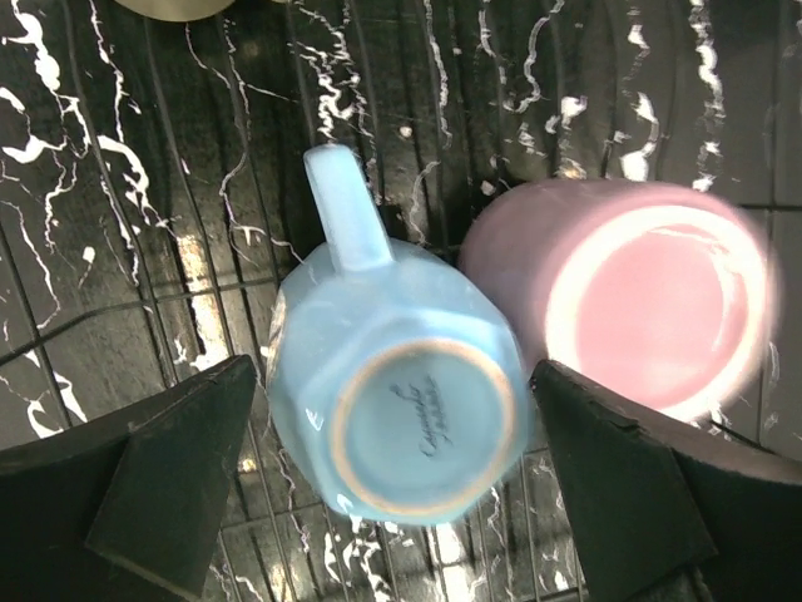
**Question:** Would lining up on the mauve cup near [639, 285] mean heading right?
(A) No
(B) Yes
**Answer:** B

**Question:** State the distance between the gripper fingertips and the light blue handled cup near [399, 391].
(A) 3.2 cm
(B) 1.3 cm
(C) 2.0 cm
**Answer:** A

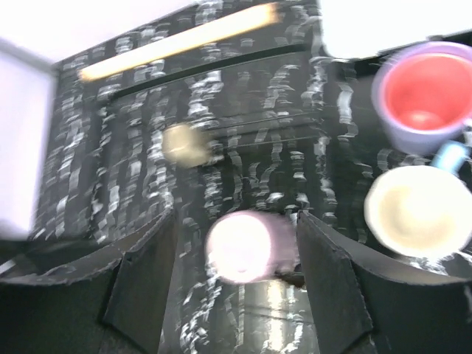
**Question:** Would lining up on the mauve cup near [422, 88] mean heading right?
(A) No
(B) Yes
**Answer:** B

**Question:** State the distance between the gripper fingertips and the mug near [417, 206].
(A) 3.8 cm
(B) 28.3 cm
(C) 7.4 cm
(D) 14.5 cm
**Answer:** B

